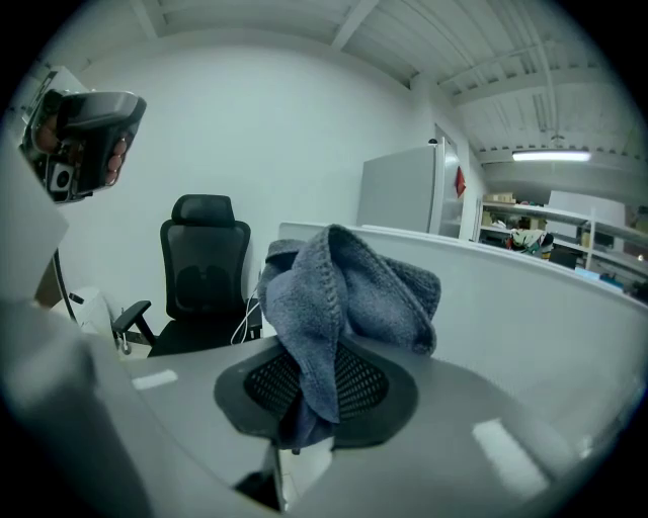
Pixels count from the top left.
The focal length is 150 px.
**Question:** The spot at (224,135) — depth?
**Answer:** I'd estimate 27.3 in.

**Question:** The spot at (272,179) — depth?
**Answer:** I'd estimate 34.5 in.

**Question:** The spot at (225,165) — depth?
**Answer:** I'd estimate 29.5 in.

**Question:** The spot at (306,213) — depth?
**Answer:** I'd estimate 39.6 in.

